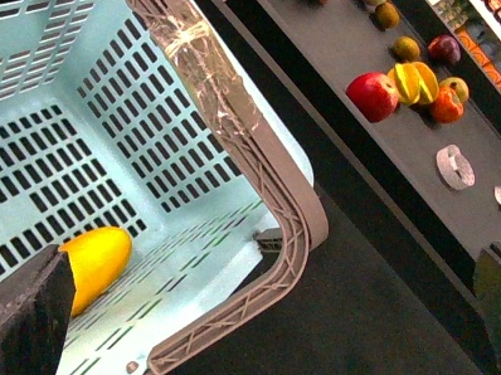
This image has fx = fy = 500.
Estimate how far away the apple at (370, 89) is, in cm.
94.1
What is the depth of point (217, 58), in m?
0.237
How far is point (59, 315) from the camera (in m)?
0.095
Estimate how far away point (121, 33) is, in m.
0.489
